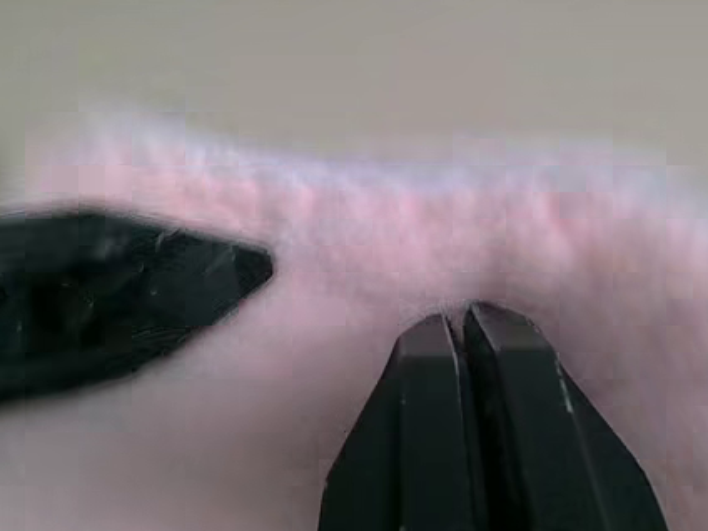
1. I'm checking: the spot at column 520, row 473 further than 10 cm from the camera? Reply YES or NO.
NO
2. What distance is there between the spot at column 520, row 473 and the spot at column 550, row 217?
around 4.4 cm
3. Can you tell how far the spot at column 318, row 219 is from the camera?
around 10.8 cm
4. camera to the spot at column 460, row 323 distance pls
around 9.4 cm
